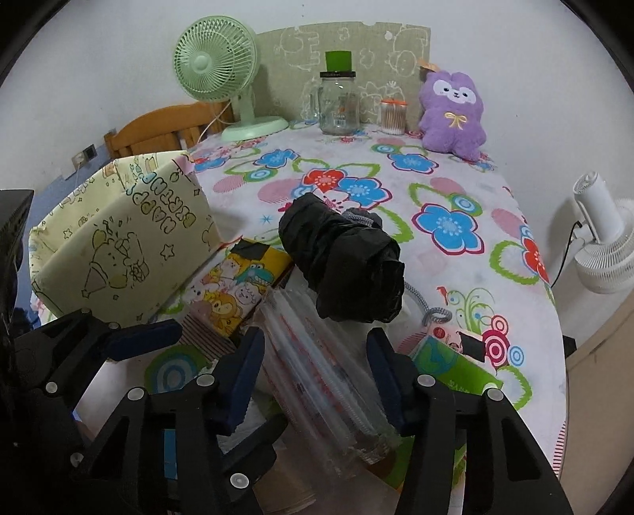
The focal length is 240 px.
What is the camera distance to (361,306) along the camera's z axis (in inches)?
4.31

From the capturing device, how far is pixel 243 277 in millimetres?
161

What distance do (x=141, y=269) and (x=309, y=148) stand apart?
0.35m

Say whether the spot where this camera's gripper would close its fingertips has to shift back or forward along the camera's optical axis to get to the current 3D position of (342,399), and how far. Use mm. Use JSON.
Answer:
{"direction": "back", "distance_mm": 31}

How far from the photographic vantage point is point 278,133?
1.626 feet

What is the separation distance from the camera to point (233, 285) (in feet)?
0.51

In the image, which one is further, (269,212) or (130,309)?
(269,212)

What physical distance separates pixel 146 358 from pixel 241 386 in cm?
12.5

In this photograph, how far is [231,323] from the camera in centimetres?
13.9

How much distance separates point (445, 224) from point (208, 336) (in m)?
0.24

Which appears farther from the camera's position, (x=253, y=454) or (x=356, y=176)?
(x=356, y=176)

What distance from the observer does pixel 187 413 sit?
5.5 centimetres

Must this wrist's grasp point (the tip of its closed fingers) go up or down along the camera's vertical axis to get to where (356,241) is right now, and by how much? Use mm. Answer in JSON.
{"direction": "up", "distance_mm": 49}

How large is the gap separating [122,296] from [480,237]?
326 millimetres

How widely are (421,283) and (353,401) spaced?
0.381ft

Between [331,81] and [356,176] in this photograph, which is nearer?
[356,176]

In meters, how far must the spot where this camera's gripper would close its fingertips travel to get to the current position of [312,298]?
0.03

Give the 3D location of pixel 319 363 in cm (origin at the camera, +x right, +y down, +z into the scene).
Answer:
(0.2, 4.5, 11.4)

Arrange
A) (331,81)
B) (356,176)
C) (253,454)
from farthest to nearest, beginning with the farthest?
(331,81) > (356,176) > (253,454)

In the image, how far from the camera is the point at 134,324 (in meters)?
0.15

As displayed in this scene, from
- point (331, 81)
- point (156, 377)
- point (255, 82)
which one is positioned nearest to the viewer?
point (156, 377)

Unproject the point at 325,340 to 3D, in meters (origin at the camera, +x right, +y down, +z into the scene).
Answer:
(0.006, 0.036, 0.125)

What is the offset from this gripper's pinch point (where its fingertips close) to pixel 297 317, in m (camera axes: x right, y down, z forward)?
(-0.011, -0.010, 0.007)

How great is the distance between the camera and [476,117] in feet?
1.06

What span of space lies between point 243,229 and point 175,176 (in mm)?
99

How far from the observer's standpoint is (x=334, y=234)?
0.428 feet

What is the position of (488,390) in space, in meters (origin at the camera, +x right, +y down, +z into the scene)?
(0.061, 0.042, 0.062)
